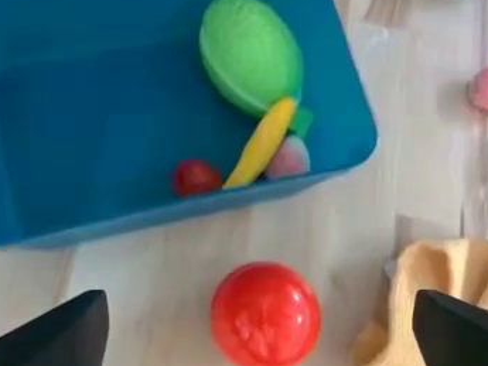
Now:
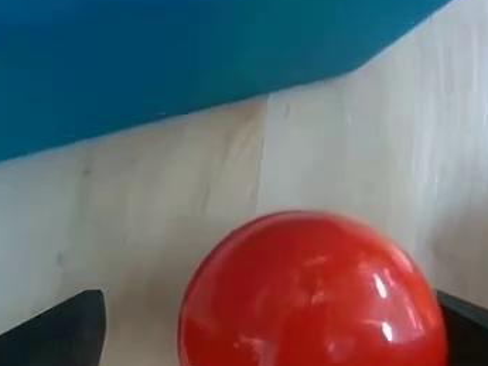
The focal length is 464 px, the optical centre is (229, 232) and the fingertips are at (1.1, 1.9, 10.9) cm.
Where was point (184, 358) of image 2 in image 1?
[214, 323]
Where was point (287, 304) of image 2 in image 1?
[255, 306]
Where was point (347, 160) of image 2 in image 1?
[293, 235]
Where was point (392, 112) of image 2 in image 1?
[317, 212]
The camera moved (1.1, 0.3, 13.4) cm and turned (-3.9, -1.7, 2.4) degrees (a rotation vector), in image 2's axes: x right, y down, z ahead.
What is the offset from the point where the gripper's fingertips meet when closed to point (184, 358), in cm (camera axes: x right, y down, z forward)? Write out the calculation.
Same point in image 1: (214, 323)
Lens distortion: small
Corrected for the turn = (214, 323) rotated by (3.9, 1.7, -2.4) degrees = (231, 291)
Shift in y = 291 - 358 = -67 px
Pixels from centre = 291 - 232 = 59 px
Depth = (focal length * move down - pixels from centre * move ahead) / shift = (464 * 0.3 - 59 * 13.4) / (-67) = (139.2 - 790.6) / (-67) = -651.4 / (-67) = 9.7 cm
Right of the camera = (x - centre x) * depth / focal length = (184 - 229) * 9.7 / 464 = -0.9 cm
Down from the camera = (y - centre y) * depth / focal length = (358 - 232) * 9.7 / 464 = 2.6 cm
From the fingertips = (right, down, depth) - fingertips = (-0.9, 2.6, 9.7) - (1.1, 1.9, 10.9) = (-2.0, 0.7, -1.2) cm
Would the fingertips close on that exact spot? maybe
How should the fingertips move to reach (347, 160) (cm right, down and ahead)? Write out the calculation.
Same point in image 1: (293, 235)
Lens distortion: small
Corrected for the turn = (293, 235) rotated by (3.9, 1.7, -2.4) degrees = (307, 200)
Shift in x = 307 - 347 = -40 px
Pixels from centre = 307 - 229 = 78 px
Depth = (focal length * move right - pixels from centre * move ahead) / shift = (464 * 1.1 - 78 * 13.4) / (-40) = (510.4 - 1045.2) / (-40) = -534.8 / (-40) = 13.4 cm
Right of the camera = (x - centre x) * depth / focal length = (347 - 229) * 13.4 / 464 = 3.4 cm
Down from the camera = (y - centre y) * depth / focal length = (160 - 232) * 13.4 / 464 = -2.1 cm
From the fingertips = (right, down, depth) - fingertips = (3.4, -2.1, 13.4) - (1.1, 1.9, 10.9) = (2.3, -4.0, 2.5) cm
Would the fingertips close on that exact spot? no
